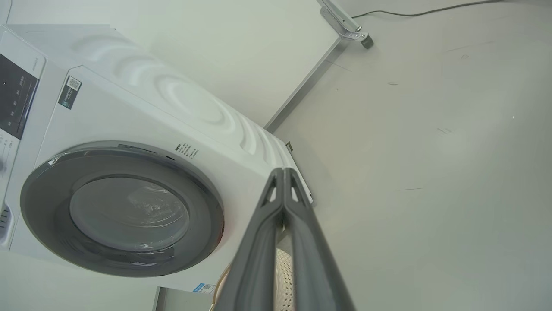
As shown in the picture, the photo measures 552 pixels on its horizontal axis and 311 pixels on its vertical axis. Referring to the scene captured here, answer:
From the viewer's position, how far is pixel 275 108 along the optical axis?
117.5 centimetres

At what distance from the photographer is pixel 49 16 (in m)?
0.74

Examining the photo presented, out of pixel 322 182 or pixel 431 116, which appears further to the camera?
pixel 322 182

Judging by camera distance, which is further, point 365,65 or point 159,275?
point 365,65

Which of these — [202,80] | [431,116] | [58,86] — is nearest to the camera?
[58,86]

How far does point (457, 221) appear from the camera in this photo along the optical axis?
0.41 metres

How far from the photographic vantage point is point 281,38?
0.98 metres

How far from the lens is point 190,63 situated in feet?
3.15

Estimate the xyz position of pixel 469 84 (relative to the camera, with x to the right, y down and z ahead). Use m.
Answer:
(0.489, -0.221, 0.501)

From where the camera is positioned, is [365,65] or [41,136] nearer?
[41,136]

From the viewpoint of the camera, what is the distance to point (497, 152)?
0.40 m

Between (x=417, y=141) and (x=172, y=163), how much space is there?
62.8 centimetres

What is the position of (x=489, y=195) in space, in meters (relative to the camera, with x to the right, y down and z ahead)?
(0.414, 0.042, 0.385)

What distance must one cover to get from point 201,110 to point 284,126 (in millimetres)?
641

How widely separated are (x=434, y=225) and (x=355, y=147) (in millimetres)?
353

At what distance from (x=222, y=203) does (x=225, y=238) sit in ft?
0.52

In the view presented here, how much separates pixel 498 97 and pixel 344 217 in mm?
458

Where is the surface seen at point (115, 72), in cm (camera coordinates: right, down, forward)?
(-37.0, -23.4, 47.9)

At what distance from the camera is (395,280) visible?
0.45 metres

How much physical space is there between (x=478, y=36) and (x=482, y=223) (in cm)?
51.6

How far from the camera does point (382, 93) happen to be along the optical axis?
28.79 inches

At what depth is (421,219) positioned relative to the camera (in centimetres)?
46.4

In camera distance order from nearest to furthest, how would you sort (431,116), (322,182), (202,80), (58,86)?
(58,86)
(431,116)
(322,182)
(202,80)
